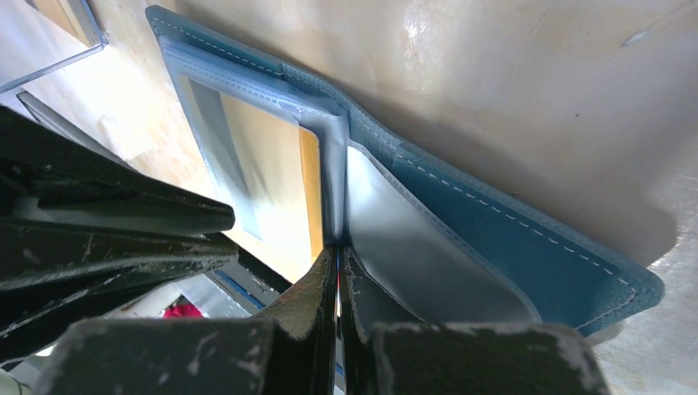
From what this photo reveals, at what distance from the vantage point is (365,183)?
10.1 cm

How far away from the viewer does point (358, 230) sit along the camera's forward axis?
0.118 m

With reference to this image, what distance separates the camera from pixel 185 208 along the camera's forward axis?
5.03 inches

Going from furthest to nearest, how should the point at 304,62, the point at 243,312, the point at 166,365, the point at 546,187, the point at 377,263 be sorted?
the point at 243,312 > the point at 377,263 > the point at 304,62 > the point at 546,187 > the point at 166,365

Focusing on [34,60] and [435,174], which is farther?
[34,60]

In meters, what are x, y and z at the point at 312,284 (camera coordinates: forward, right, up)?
(0.097, -0.010, -0.023)

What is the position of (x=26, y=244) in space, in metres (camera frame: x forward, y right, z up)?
(0.086, -0.079, -0.011)

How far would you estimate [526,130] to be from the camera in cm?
7.0

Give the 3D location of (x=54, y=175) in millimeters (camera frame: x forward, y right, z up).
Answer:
(98, -82, 7)

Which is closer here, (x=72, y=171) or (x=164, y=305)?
(x=72, y=171)

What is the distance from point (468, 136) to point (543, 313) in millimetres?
49

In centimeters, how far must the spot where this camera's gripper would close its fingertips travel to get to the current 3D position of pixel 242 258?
17.0

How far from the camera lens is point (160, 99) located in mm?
185

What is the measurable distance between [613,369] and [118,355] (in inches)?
4.62

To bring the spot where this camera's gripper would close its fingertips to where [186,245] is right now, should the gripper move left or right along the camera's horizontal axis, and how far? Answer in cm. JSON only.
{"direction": "left", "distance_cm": 5.2}

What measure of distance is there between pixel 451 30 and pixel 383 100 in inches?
1.00

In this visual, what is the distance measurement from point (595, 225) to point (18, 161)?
13.8cm

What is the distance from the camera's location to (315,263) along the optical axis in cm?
11.5

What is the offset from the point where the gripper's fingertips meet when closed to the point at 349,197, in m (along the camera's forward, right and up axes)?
(-0.038, 0.004, 0.021)

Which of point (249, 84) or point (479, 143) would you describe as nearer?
point (479, 143)

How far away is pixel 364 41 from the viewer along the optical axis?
0.081 meters

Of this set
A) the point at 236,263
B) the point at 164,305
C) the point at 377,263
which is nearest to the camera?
the point at 377,263

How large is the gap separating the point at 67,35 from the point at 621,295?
0.977 ft

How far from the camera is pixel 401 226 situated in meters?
0.102

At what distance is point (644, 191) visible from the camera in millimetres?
63

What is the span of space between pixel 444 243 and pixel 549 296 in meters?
0.027

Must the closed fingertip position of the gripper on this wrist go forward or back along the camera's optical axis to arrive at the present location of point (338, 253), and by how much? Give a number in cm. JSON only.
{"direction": "back", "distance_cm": 2.1}
